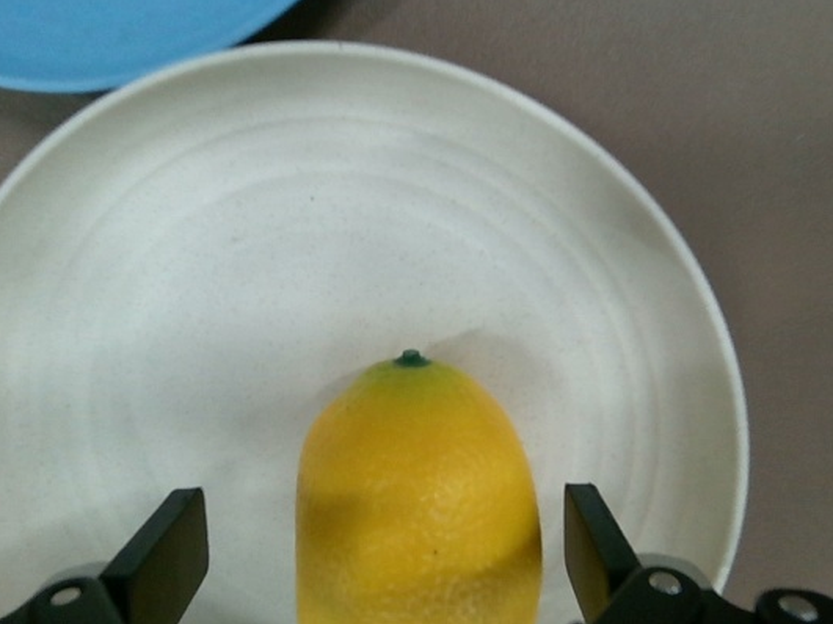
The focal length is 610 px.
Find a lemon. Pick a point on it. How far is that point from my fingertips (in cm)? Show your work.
Where the fingertips would meet: pixel (386, 496), depth ~ 16.4 cm
Lemon: pixel (418, 508), depth ~ 12.5 cm
Ahead = object depth - fingertip depth = 12.5 - 16.4 = -3.9 cm
Right of the fingertips ~ 0.9 cm
Down from the fingertips ~ -1.2 cm
Straight-line distance = sqrt(ahead**2 + right**2 + down**2) = sqrt((-3.9)**2 + 0.9**2 + (-1.2)**2) = 4.2 cm
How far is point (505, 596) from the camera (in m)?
0.128
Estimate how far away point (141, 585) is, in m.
0.115
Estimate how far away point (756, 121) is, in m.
0.167
